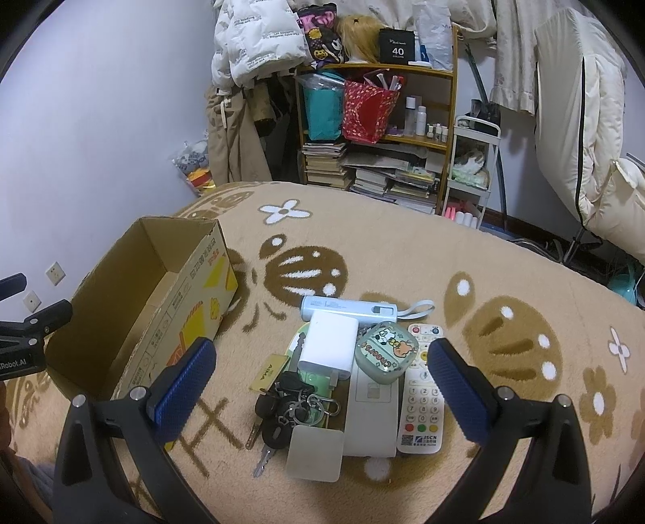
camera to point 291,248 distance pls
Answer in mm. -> 380mm
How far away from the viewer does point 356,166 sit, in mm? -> 1071mm
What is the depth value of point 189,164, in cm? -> 104.0cm
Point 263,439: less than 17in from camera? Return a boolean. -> true
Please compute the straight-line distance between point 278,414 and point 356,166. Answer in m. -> 1.080m
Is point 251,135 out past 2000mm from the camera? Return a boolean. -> false
